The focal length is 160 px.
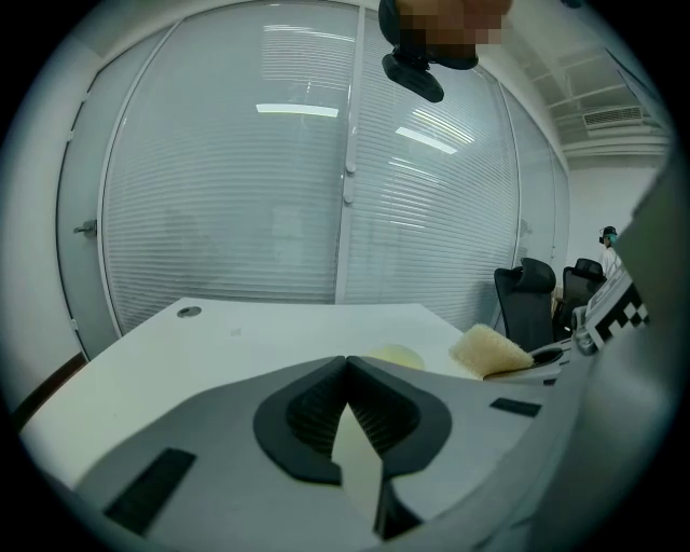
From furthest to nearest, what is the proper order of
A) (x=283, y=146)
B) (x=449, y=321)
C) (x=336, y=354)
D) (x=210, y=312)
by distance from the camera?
1. (x=449, y=321)
2. (x=283, y=146)
3. (x=210, y=312)
4. (x=336, y=354)

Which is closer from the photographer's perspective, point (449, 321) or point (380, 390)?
point (380, 390)

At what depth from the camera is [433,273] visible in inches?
24.32

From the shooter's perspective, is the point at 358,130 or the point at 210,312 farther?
the point at 358,130

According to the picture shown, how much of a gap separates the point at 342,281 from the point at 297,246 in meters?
0.180

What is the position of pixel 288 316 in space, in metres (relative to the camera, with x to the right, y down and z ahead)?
(-0.137, 0.106, 0.387)

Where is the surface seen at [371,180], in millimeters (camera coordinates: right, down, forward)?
(90, -301, 480)

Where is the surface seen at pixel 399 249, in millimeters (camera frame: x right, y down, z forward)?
(199, -87, 560)

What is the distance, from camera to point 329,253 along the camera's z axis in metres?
0.512

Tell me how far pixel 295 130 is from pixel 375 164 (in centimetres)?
27.3

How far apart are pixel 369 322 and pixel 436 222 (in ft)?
1.530

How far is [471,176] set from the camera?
55.1 cm

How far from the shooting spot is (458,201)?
565 mm

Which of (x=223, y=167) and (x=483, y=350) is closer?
(x=483, y=350)

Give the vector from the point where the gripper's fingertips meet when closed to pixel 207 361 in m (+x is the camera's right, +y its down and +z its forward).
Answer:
(-0.229, 0.090, 0.091)

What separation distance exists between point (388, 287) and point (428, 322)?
0.692 ft

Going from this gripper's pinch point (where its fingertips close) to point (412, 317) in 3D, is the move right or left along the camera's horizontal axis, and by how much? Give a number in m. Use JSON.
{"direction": "right", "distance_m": 0.189}

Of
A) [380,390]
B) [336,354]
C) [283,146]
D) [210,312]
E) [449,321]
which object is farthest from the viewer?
[449,321]

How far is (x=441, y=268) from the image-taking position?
622 millimetres

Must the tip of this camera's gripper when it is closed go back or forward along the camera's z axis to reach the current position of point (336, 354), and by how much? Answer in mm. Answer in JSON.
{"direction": "forward", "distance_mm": 166}

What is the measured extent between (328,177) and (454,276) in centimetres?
65.2

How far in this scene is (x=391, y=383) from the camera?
66 mm

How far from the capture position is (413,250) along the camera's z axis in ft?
1.882

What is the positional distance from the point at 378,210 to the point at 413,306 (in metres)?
0.337

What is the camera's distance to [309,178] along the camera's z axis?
1.452ft

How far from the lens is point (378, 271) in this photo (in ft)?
1.849

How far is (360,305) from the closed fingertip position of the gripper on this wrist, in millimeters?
389
